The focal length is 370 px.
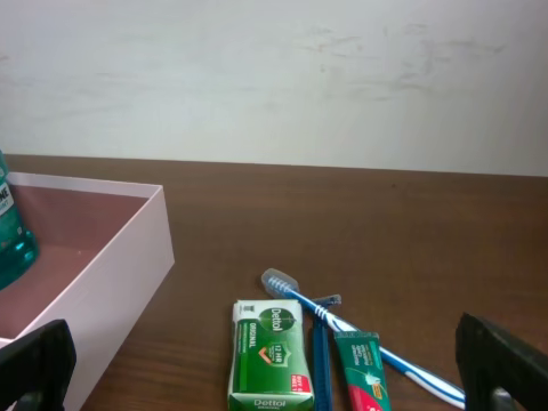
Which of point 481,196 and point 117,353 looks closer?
point 117,353

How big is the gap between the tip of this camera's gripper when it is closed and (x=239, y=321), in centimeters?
19.9

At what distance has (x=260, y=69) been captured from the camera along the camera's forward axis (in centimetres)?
56.1

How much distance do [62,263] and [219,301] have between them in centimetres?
18.5

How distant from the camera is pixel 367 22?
20.53 inches

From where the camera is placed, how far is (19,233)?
358mm

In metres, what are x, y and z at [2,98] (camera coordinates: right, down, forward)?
(-0.476, -0.187, 0.615)

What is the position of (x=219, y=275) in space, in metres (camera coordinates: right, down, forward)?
(-0.056, 0.072, 0.379)

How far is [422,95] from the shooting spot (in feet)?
1.849

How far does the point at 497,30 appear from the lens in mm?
516

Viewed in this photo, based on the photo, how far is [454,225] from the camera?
47.3cm

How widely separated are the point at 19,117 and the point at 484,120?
30.41 inches

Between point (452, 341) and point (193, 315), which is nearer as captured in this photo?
point (452, 341)

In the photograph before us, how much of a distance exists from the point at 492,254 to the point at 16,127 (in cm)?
76.6

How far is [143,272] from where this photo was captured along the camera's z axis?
0.323 metres

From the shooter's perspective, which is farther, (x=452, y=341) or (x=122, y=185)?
(x=122, y=185)

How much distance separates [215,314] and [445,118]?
46.0 centimetres

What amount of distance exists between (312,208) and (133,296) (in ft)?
0.889

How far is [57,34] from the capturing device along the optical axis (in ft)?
1.831

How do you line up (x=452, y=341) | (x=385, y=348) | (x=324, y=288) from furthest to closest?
(x=324, y=288)
(x=385, y=348)
(x=452, y=341)

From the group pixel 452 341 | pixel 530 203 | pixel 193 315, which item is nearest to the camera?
pixel 452 341

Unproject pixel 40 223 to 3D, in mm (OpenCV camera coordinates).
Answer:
(-253, 19, 383)

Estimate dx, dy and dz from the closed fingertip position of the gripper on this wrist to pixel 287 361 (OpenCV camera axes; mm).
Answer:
(15, 72, 158)

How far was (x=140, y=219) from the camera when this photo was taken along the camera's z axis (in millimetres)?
308

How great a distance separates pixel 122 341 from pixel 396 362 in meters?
0.217

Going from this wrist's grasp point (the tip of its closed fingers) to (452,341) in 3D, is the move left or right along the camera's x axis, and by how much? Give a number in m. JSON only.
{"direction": "right", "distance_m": 0.048}

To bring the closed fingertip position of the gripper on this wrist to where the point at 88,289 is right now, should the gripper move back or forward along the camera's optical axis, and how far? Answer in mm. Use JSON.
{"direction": "forward", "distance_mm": 143}
